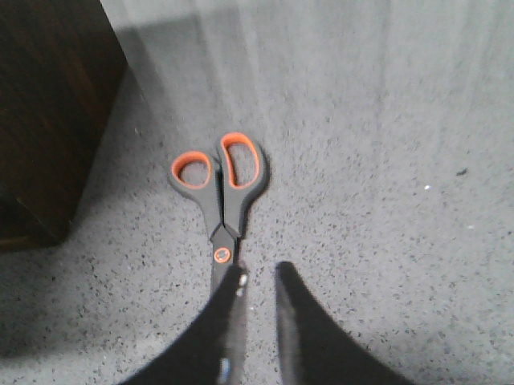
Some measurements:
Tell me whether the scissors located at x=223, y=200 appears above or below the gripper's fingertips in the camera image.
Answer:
above
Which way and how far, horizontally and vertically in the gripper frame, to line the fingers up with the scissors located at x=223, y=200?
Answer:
2.5 cm left; 4.2 cm down
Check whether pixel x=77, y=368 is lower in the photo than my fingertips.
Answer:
yes
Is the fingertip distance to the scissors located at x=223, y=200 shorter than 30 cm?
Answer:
yes
